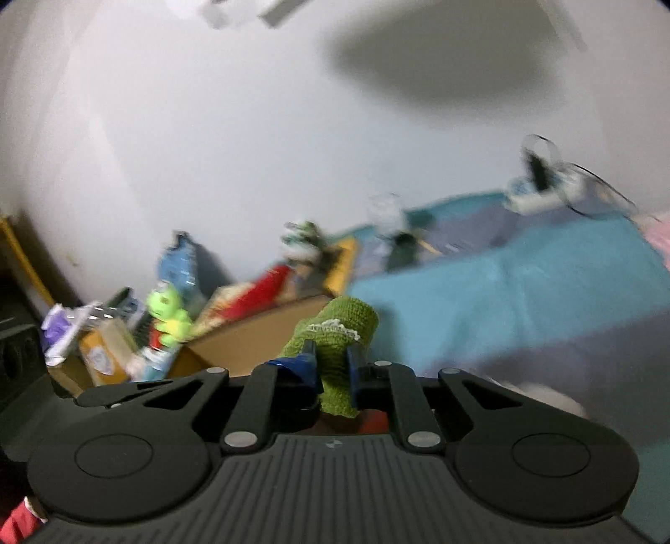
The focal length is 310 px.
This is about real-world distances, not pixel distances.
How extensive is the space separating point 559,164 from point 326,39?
53.4 centimetres

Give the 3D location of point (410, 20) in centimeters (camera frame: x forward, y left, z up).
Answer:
(42.3, -13.8, 47.2)

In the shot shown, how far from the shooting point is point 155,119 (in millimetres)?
684

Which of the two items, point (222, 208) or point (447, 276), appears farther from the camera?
point (222, 208)

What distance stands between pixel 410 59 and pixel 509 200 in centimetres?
34.2

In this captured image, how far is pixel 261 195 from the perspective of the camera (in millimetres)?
750

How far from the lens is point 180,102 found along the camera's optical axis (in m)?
0.640

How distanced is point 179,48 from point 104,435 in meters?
0.844

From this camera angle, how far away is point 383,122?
1.871ft

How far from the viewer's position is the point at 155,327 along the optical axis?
0.809 metres

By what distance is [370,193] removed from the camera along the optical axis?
2.222 ft

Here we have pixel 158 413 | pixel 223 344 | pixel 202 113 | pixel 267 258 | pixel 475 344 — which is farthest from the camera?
pixel 267 258

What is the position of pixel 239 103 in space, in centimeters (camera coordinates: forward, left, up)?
(61.7, 22.1, 39.3)

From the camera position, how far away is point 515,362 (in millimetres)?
297

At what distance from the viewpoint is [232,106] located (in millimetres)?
623

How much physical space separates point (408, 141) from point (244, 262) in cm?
57.6

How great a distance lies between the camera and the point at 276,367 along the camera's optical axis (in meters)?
0.103

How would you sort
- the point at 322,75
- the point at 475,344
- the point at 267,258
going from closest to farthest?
the point at 475,344
the point at 322,75
the point at 267,258

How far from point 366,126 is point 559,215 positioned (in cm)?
41.2

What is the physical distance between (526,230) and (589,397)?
0.326 m

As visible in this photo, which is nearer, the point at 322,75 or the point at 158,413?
the point at 158,413

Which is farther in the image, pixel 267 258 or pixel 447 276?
pixel 267 258

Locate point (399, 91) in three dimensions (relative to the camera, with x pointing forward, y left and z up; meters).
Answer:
(0.522, -0.123, 0.357)
